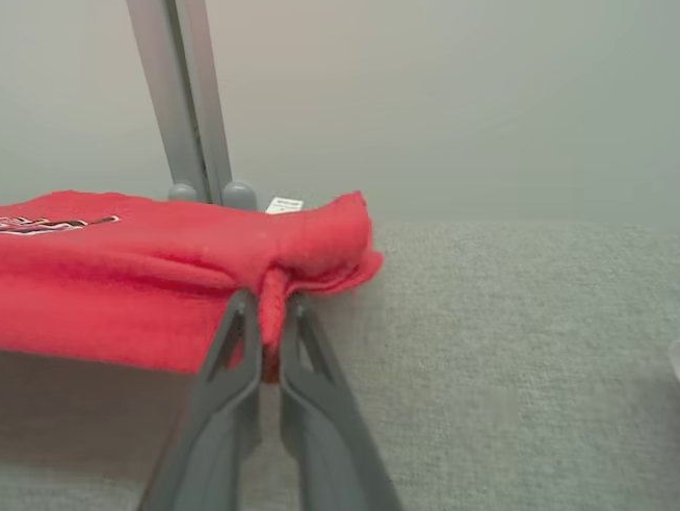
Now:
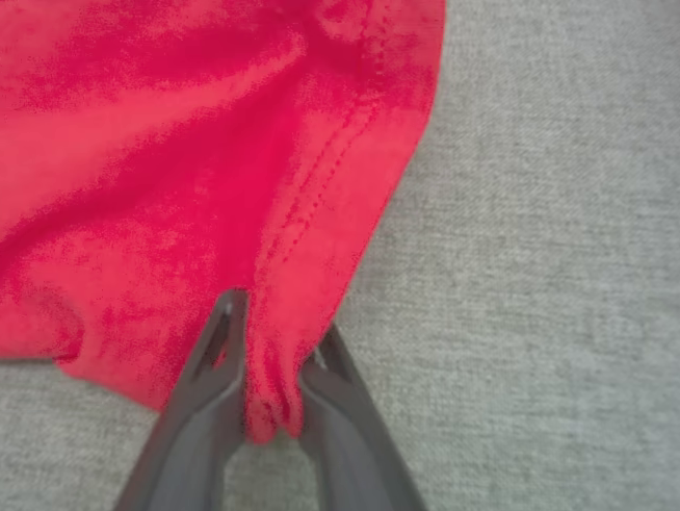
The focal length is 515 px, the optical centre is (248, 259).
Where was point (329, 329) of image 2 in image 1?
moved
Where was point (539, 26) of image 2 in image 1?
out of view
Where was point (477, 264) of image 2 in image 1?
out of view
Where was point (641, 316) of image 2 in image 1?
out of view
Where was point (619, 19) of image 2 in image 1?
out of view
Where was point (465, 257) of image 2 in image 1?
out of view
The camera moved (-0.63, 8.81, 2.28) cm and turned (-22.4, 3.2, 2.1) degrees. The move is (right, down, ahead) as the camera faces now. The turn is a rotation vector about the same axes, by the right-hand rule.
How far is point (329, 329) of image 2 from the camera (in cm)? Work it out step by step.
Same point in image 1: it moved, so can't triangulate
Estimated depth ≈ 8.8 cm
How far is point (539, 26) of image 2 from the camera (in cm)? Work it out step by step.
Same point in image 1: out of view, so can't triangulate
Estimated depth ≈ 14.2 cm
